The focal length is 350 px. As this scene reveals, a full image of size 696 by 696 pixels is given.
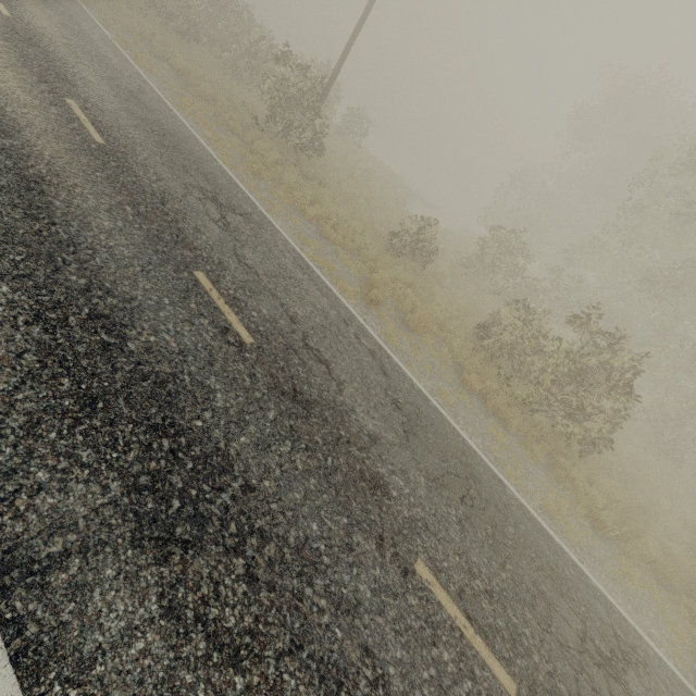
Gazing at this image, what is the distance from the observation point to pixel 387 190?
2330 centimetres

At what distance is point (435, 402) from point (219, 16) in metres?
25.9

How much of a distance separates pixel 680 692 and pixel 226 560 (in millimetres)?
8291

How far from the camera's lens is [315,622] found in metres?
3.57

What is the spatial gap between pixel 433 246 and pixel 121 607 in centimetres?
1409

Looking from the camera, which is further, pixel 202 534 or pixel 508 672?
pixel 508 672

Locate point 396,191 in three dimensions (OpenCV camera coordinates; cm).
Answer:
(339, -1094, 2441)

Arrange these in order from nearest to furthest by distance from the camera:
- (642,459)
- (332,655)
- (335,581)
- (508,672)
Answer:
(332,655) < (335,581) < (508,672) < (642,459)

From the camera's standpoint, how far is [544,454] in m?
9.80

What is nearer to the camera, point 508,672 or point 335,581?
point 335,581

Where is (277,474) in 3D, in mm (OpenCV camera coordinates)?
(-897, 1620, 4449)

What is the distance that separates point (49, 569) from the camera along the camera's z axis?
2.84 metres

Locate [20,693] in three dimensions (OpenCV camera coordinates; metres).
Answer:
(-2.24, 2.36, 2.38)

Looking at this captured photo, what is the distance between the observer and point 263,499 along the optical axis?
4.13 meters

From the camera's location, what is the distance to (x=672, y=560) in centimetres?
929

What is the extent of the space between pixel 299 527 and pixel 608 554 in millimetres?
8187

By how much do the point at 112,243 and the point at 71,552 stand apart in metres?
4.57

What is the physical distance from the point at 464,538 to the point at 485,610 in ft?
3.05

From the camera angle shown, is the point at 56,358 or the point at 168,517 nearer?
the point at 168,517

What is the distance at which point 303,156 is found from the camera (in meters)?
16.0

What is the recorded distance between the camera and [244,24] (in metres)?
20.5

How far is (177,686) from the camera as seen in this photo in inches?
109

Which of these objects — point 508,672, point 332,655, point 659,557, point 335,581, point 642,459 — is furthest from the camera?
point 642,459
